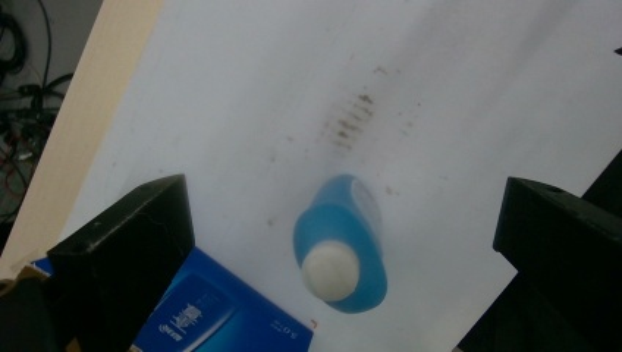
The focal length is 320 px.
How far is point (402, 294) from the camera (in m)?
0.364
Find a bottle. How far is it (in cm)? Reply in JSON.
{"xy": [338, 225], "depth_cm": 20.1}
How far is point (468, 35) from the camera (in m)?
0.320
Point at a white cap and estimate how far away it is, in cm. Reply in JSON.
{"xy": [330, 269], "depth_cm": 17.5}
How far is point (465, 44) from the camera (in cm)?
32.1
